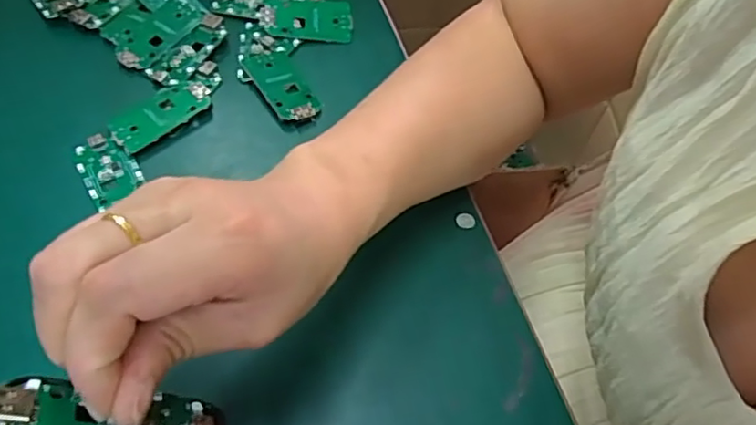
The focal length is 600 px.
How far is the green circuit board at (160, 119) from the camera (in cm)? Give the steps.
Edges: (116, 142), (208, 87)
Physical size: about 6.6 cm
Size in pixels = sqrt((208 - 116)^2 + (142 - 87)^2) = 107 px
Depth = focal length * physical size / size in pixels = 600 * 6.6 / 107 = 37.0 cm
